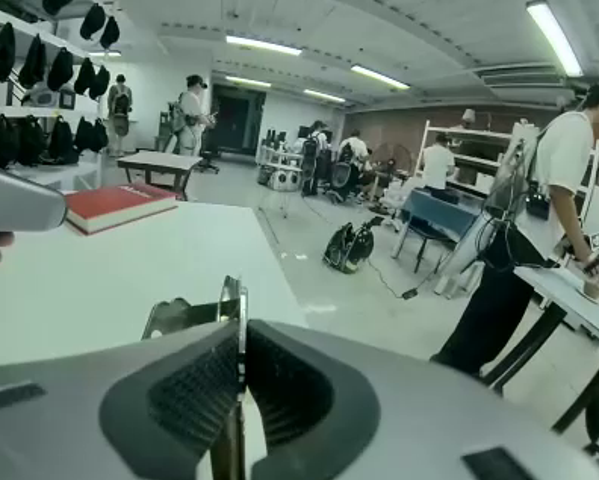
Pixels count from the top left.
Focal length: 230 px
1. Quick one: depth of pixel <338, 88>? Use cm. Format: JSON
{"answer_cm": 452.2}
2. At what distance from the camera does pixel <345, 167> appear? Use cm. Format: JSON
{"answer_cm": 405.3}
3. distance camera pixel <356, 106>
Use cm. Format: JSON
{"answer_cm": 487.4}
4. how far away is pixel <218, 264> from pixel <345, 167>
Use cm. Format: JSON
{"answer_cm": 405.0}
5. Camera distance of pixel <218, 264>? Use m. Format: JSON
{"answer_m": 0.363}
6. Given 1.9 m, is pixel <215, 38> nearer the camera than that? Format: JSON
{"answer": false}
